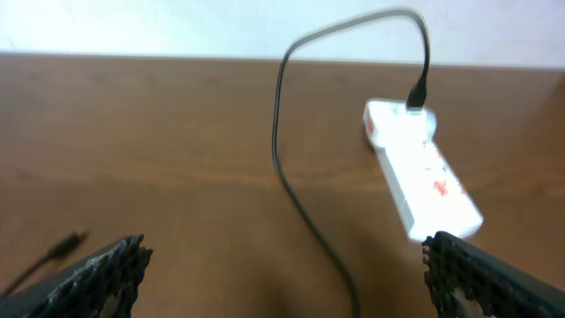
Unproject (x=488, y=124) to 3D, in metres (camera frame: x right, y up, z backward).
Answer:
(0.289, 0.046, -0.393)

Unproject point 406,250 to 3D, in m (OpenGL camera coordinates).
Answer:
(0.107, -0.078, -0.241)

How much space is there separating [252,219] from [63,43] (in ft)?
1.90

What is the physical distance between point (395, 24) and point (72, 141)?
554 millimetres

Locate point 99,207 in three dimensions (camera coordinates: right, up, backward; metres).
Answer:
(-0.177, -0.048, -0.278)

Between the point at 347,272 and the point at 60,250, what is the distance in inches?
9.22

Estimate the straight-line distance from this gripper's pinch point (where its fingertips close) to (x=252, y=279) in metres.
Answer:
0.14

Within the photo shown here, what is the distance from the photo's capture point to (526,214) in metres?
0.27

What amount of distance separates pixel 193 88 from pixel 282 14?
0.704 feet

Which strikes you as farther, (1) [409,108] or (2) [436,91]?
(2) [436,91]

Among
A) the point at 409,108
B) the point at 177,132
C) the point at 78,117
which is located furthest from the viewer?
the point at 78,117

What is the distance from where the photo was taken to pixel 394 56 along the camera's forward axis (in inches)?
22.12

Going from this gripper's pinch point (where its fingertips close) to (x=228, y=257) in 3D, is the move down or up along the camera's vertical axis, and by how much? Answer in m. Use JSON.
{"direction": "down", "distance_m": 0.048}

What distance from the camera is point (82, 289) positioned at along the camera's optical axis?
69 mm

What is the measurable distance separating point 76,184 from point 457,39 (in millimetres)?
653

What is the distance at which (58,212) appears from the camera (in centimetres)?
27.3

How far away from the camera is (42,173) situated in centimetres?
31.7

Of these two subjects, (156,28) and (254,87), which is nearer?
(254,87)

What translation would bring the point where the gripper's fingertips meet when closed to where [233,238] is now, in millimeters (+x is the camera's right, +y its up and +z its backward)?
(-40, -36, -156)

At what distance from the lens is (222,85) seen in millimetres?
480

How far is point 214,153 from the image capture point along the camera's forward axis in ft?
1.12

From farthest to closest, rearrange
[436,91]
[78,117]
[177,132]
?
[436,91]
[78,117]
[177,132]

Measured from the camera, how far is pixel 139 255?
3.72 inches

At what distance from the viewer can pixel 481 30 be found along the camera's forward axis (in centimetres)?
52.6

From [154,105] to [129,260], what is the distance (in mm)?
385

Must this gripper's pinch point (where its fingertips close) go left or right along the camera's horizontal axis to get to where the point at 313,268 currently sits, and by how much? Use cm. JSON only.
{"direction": "right", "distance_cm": 2.7}

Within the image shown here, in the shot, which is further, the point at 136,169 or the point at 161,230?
the point at 136,169
